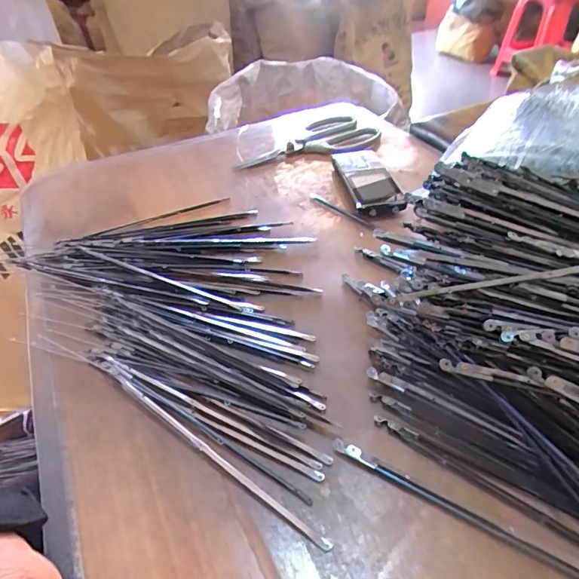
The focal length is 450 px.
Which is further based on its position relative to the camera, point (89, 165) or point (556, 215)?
point (89, 165)

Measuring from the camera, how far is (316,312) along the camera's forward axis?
35.6cm

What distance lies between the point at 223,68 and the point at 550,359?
2.965ft

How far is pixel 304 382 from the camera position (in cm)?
30.8

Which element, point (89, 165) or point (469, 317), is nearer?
point (469, 317)

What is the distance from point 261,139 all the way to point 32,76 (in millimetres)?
480

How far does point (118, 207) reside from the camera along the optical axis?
0.488 m

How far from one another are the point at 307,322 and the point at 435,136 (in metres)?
0.367

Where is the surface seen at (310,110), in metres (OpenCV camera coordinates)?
(0.031, -0.261, 0.650)

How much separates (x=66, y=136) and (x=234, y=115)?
0.324 m

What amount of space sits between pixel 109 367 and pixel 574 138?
444 millimetres

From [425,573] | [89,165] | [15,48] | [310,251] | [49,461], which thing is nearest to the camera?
[425,573]

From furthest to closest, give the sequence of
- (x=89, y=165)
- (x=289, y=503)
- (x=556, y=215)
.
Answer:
1. (x=89, y=165)
2. (x=556, y=215)
3. (x=289, y=503)

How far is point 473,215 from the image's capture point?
304 mm

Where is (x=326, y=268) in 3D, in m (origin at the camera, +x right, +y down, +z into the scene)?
(0.033, -0.018, 0.396)

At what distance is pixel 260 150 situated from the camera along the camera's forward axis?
1.967 feet

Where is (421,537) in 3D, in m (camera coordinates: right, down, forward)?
(0.069, 0.129, 0.233)

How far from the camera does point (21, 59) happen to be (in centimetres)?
79.3

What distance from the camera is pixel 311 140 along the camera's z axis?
0.580m

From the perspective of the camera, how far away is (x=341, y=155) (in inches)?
21.26

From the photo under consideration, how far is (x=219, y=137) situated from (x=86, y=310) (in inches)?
13.56

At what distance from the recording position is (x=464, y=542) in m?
0.229

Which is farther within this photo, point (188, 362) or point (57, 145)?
point (57, 145)
